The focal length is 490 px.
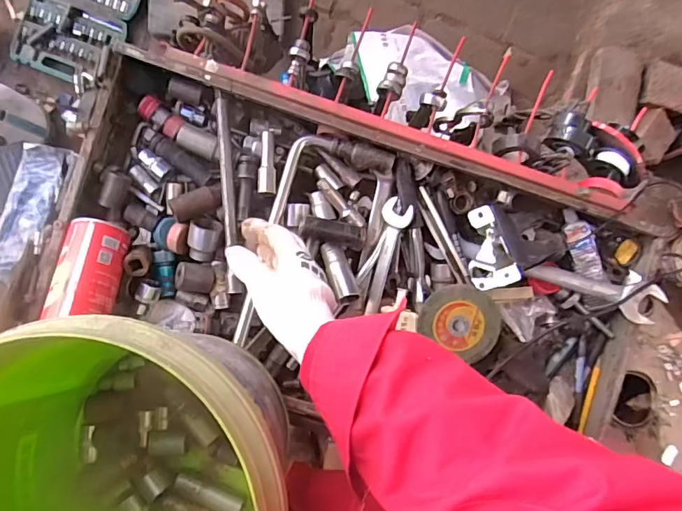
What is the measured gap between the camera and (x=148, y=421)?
0.521m

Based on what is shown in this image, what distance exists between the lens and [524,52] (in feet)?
4.087

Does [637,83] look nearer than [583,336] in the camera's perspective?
No

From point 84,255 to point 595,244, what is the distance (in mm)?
589

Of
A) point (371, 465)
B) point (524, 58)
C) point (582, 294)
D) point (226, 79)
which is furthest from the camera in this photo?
point (524, 58)

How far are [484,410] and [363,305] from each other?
0.271 m

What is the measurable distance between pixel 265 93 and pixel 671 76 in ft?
3.407

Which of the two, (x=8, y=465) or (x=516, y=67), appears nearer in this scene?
(x=8, y=465)

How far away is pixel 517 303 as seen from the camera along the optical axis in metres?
0.623

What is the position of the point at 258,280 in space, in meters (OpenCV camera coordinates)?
(-0.074, 0.023, 0.434)

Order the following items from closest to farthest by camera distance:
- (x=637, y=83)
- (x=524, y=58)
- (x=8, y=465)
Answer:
(x=8, y=465)
(x=637, y=83)
(x=524, y=58)

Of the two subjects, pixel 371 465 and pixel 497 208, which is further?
pixel 497 208

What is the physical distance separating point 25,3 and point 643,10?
1515mm

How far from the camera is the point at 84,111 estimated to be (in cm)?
53.9

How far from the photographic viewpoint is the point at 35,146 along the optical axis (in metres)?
1.003

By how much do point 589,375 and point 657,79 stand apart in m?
0.850

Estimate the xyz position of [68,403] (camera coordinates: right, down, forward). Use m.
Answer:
(-0.280, 0.152, 0.502)

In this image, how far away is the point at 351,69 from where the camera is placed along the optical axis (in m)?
0.596

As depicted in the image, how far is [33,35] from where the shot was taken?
1.168m

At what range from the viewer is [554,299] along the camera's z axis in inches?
24.77

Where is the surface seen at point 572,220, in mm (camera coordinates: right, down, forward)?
(289, -43, 609)

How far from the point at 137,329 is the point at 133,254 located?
0.848 feet

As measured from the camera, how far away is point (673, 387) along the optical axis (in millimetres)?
1336
